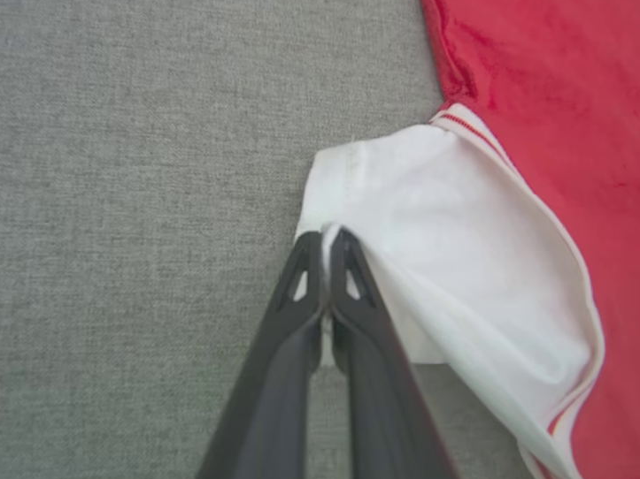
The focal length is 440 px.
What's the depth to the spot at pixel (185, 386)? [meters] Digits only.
0.13
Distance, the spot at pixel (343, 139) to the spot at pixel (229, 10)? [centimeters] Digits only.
7
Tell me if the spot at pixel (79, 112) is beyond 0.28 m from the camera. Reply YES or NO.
NO
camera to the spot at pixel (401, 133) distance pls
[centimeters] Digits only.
15
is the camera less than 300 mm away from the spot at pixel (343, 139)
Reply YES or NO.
YES
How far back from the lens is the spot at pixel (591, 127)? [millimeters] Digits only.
185
